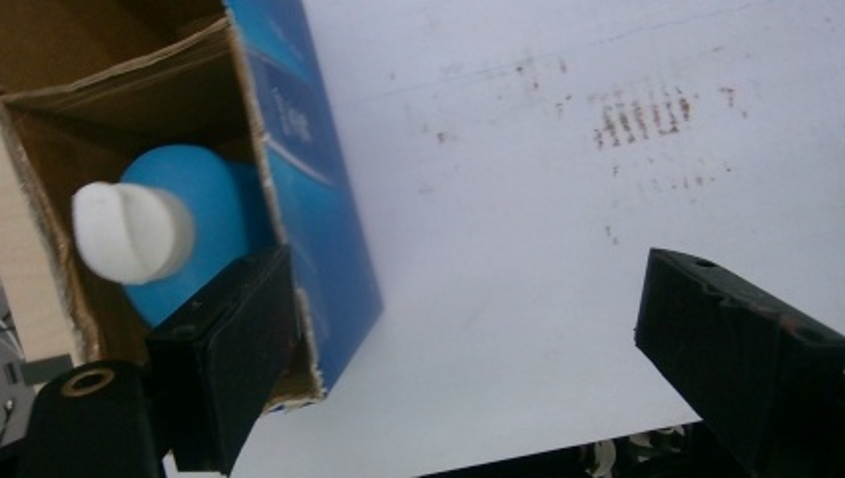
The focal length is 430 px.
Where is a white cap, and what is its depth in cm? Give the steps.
Location: (130, 232)
Edge pixels: (133, 184), (133, 283)
Span in the image = 283 − 184 = 99 px
Physical span ≈ 3.2 cm
Depth = focal length × physical span / span in the image = 430 × 3.2 / 99 = 13.9 cm
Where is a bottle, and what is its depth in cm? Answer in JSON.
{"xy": [194, 226], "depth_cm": 15.6}
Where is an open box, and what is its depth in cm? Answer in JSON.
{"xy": [299, 170], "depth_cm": 20.6}
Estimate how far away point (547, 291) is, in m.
0.332
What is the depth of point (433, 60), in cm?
32.1
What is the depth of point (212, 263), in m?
0.162
